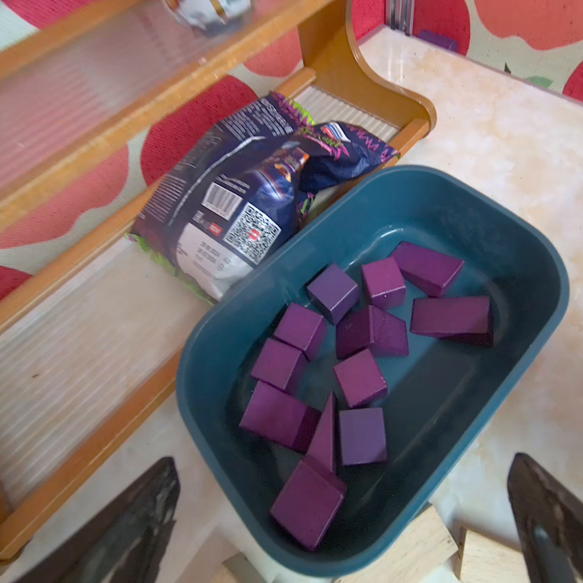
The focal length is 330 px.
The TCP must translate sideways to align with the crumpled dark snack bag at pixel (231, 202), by 8.0 cm left.
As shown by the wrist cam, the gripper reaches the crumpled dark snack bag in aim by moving up.
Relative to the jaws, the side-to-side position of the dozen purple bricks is 1.5 cm right.
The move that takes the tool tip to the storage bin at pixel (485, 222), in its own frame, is 11.1 cm right, 1.6 cm up and 17.8 cm forward.
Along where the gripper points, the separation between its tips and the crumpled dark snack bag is 18.0 cm.
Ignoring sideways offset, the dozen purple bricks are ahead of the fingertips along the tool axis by 11.1 cm.
